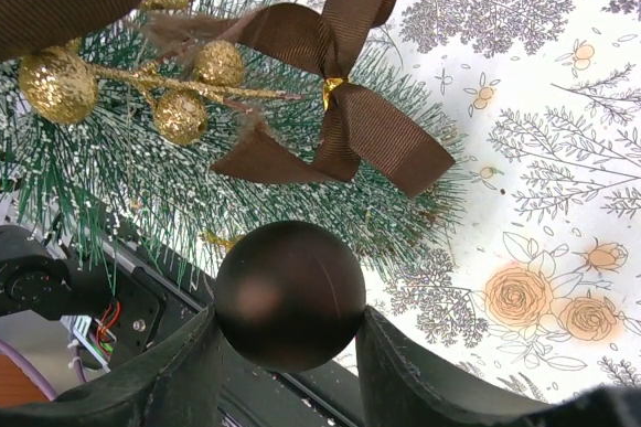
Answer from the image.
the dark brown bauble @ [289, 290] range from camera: 0.123 meters
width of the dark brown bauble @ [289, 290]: 0.046 meters
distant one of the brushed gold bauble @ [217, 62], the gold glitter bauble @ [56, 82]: the brushed gold bauble
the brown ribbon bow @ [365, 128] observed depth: 0.148 meters
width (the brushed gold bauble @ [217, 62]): 0.013 meters
